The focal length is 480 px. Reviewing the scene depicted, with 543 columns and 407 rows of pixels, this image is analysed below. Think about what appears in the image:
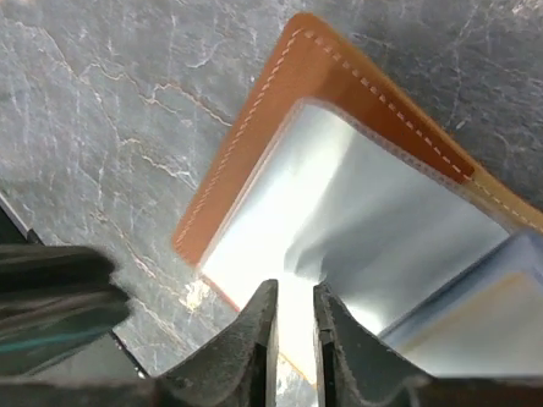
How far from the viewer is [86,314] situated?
10.0cm

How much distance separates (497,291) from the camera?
0.362 ft

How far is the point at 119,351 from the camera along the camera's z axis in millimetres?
277

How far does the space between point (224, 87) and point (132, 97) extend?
0.184ft

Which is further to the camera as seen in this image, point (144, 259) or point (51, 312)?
point (144, 259)

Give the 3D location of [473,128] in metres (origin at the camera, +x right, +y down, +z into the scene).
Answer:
(0.052, -0.019, 0.120)

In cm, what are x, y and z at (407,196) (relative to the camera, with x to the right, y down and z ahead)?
(3.4, -0.2, 11.7)

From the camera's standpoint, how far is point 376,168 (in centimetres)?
11.8

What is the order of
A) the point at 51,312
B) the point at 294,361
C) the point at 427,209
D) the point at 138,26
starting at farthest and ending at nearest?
the point at 138,26
the point at 294,361
the point at 427,209
the point at 51,312

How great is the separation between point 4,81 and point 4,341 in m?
0.240

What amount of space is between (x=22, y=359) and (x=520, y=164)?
12.1cm

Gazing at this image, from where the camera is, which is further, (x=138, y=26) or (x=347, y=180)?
(x=138, y=26)

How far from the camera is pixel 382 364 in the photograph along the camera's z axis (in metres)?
0.081

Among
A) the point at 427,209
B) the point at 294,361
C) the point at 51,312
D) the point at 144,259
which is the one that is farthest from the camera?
the point at 144,259

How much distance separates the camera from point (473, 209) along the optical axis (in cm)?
11.0

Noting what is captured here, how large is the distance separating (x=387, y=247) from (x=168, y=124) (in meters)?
0.112

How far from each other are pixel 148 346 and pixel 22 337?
0.171 meters

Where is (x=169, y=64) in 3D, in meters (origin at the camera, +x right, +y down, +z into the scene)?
(-0.039, -0.053, 0.190)

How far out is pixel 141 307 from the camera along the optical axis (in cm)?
25.0

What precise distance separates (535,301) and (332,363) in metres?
0.054

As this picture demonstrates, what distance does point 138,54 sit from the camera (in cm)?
20.1

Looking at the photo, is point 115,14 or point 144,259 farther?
point 144,259

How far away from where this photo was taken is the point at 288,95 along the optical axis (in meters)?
0.135
